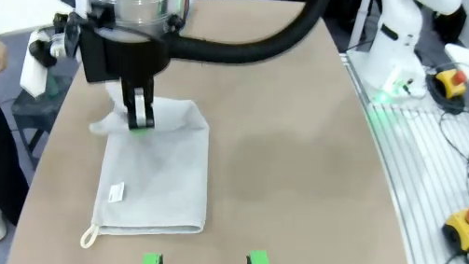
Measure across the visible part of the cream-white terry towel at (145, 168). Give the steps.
Physical span ≈ 17.3 cm
Edges: (102, 165), (207, 174)
Apparent span = √((207 − 102)² + (174 − 165)²) = 105 px
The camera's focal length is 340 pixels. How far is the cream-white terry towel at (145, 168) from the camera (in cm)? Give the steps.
Depth = focal length × physical span ÷ apparent span = 340 × 17.3 ÷ 105 = 56.0 cm
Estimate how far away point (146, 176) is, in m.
0.52
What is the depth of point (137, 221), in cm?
47.8
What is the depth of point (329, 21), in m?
2.40
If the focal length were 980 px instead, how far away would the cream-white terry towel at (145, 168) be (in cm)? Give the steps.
Depth = focal length × physical span ÷ apparent span = 980 × 17.3 ÷ 105 = 161.5 cm
